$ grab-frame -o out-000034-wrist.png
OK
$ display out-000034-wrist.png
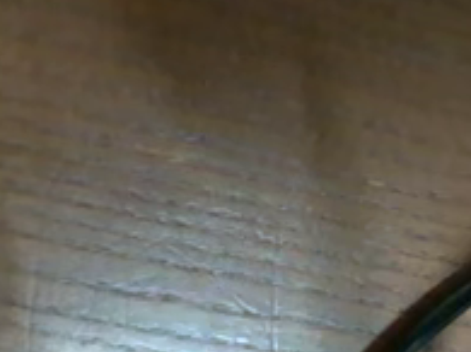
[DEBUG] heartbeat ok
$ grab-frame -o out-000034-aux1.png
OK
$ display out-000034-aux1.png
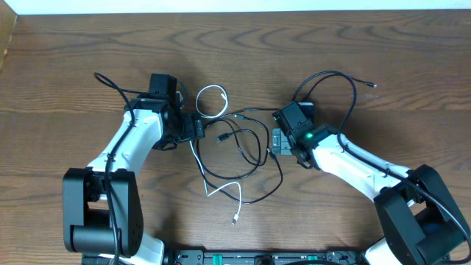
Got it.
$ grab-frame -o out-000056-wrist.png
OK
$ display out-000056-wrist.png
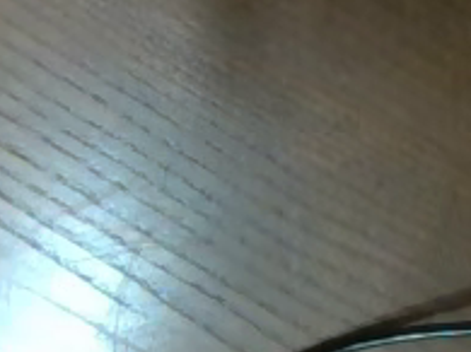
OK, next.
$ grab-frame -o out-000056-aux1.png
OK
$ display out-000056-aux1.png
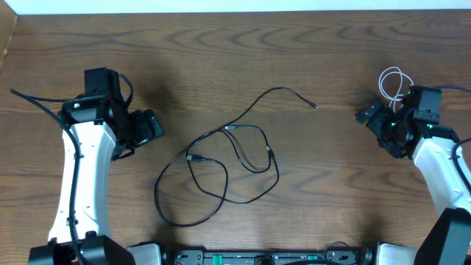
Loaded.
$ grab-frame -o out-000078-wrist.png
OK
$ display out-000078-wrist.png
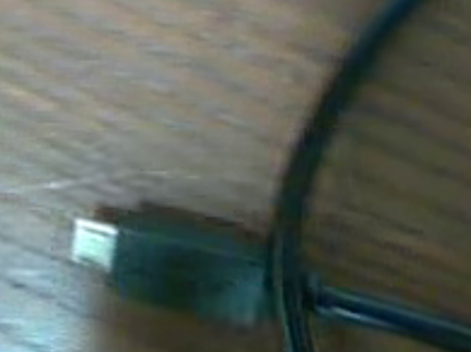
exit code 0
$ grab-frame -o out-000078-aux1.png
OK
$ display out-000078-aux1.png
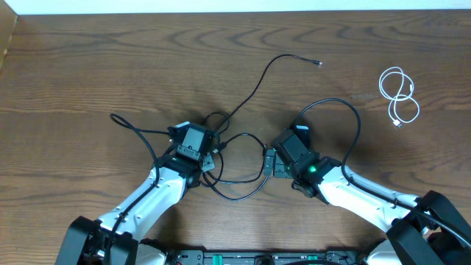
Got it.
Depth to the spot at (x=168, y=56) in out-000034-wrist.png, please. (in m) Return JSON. {"answer_m": 0.118}
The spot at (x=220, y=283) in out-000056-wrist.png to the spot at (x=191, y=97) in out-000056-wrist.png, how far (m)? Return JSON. {"answer_m": 0.056}
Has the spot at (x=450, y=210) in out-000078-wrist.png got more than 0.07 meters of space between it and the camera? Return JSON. {"answer": true}
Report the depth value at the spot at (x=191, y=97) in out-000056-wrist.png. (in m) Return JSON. {"answer_m": 0.226}
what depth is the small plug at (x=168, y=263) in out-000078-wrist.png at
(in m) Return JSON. {"answer_m": 0.111}
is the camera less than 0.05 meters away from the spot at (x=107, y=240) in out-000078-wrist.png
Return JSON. {"answer": false}
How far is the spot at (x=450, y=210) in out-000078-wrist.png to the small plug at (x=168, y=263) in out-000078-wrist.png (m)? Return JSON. {"answer_m": 0.042}
